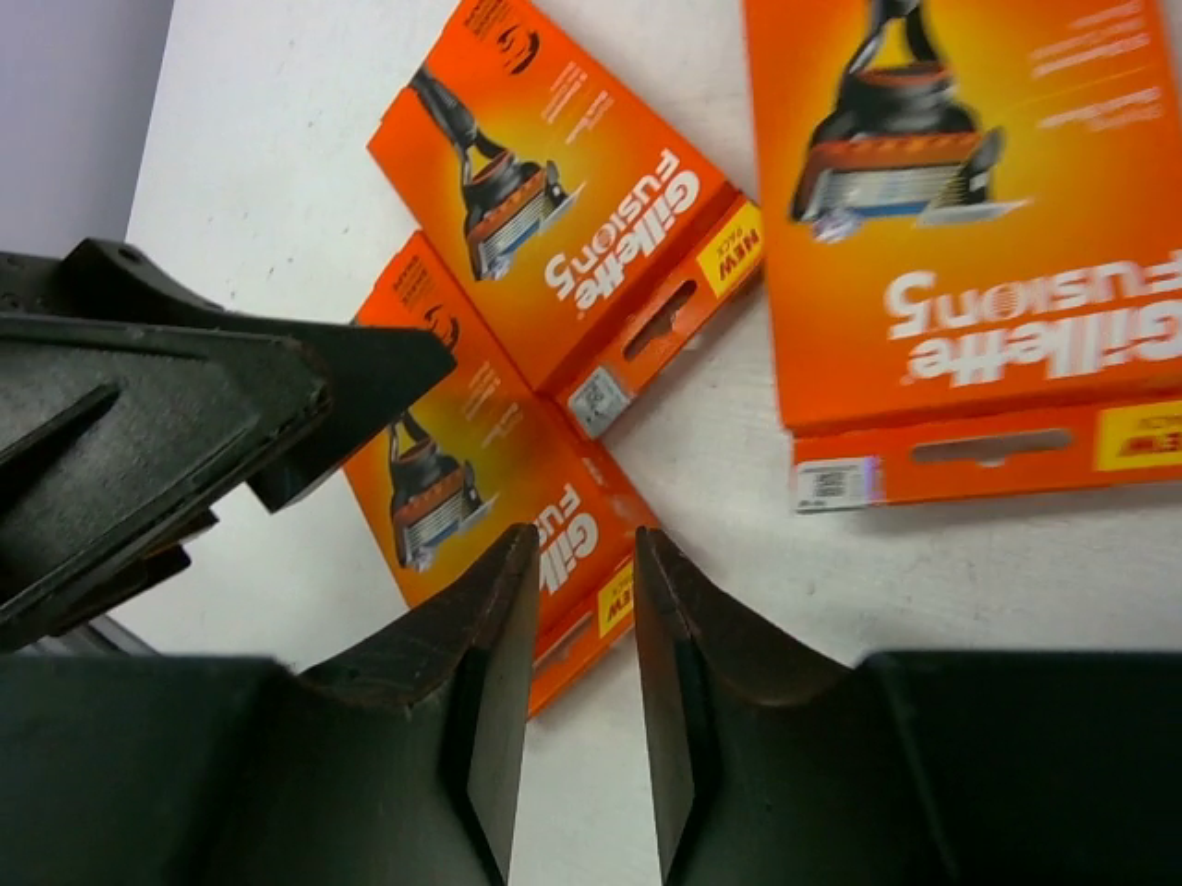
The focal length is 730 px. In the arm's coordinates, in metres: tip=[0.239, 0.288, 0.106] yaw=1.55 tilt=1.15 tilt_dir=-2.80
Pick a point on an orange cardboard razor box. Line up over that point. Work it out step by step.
Orange cardboard razor box: at (593, 235)
Going straight down, the gripper lands at: (778, 541)
Offset right in the image ≈ -0.054 m
Offset up in the image ≈ 0.109 m
Image right, in the arm's axes = (cos(yaw), sin(yaw)) = (cos(1.55), sin(1.55)) = (0.021, 1.000)
Image up, in the arm's axes = (-sin(yaw), cos(yaw)) = (-1.000, 0.021)
Move = offset right * image right + offset up * image up = -0.054 * (0.021, 1.000) + 0.109 * (-1.000, 0.021) = (-0.110, -0.052) m
Target = tip + move = (0.239, 0.288) + (-0.110, -0.052) = (0.129, 0.236) m
Distance to move = sqrt((-0.110)^2 + (-0.052)^2) = 0.122 m
Lined up before the move (within 0.02 m)? 0.122 >= 0.02, so no
